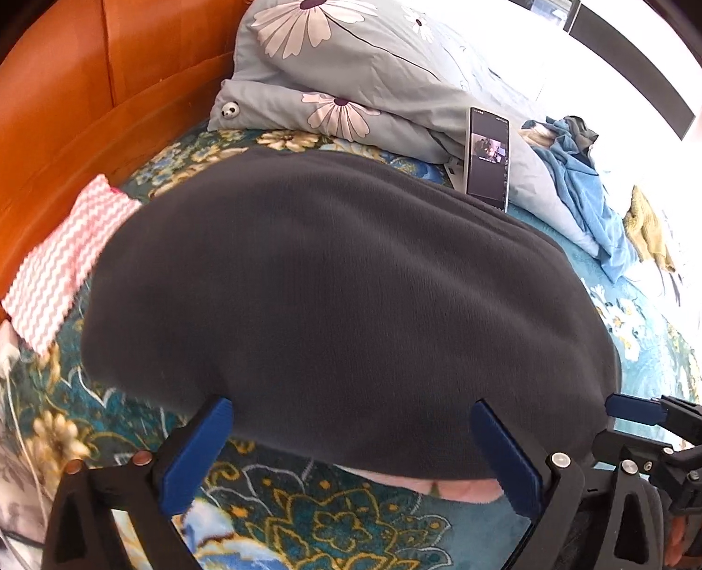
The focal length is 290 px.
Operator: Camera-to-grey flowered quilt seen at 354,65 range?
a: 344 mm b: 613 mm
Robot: a: 344 mm
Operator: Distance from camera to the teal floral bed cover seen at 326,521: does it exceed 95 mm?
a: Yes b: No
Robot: a: Yes
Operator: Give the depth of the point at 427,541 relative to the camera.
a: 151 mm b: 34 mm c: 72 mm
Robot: a: 151 mm
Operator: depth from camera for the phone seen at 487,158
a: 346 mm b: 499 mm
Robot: a: 346 mm
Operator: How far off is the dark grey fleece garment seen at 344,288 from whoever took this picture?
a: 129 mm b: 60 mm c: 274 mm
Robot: a: 129 mm
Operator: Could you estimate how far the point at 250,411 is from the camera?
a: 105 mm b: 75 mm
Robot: a: 105 mm
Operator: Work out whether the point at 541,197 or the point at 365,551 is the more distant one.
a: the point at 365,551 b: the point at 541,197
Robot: b: the point at 541,197
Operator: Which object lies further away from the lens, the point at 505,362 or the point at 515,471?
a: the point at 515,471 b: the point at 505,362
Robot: b: the point at 505,362
